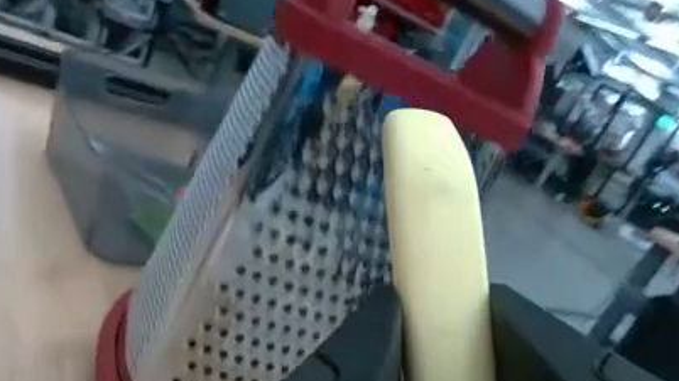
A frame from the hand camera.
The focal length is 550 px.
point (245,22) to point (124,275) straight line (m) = 1.96
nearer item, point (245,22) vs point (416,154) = point (416,154)
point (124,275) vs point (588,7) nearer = point (124,275)
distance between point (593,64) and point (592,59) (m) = 0.05
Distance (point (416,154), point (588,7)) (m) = 5.19
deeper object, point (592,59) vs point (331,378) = point (592,59)
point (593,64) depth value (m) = 4.52
